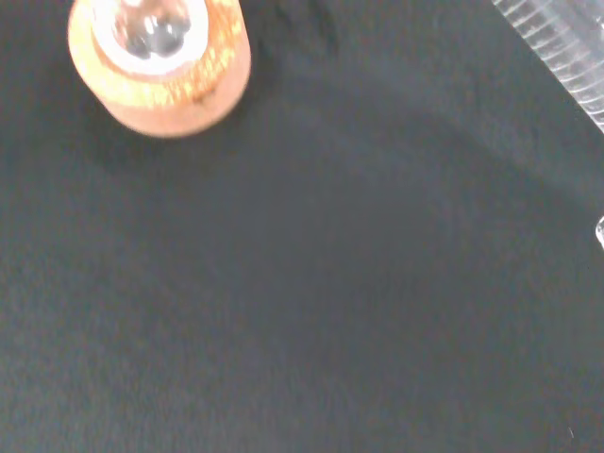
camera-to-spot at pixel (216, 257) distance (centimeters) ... 27.1
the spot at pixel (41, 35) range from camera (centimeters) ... 30.3
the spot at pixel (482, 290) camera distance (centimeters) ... 26.3
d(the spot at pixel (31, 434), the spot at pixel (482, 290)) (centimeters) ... 20.9
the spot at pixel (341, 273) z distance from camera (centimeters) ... 26.7
